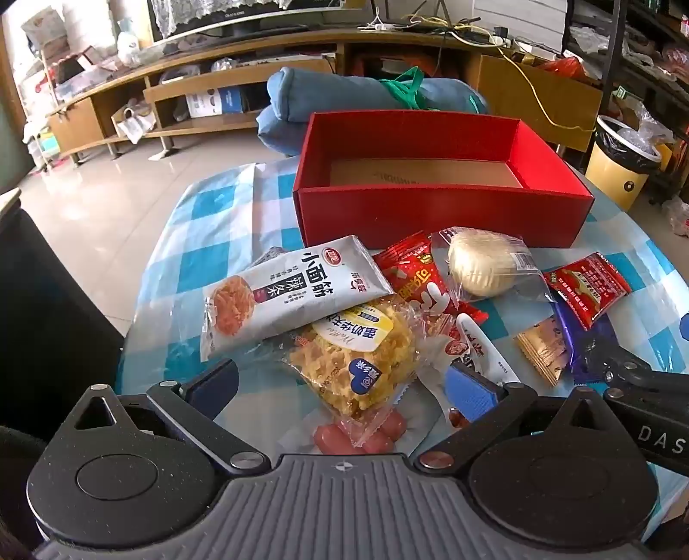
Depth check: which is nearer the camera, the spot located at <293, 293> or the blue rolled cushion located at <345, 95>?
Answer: The spot located at <293, 293>
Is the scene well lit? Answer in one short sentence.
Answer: Yes, the scene is brightly and clearly lit.
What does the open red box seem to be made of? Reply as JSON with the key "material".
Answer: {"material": "cardboard"}
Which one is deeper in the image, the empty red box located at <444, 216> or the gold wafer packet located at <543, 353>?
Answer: The empty red box
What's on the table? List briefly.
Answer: Open red box, snack packets, wrapped bun, checked cloth, rolled blue fabric
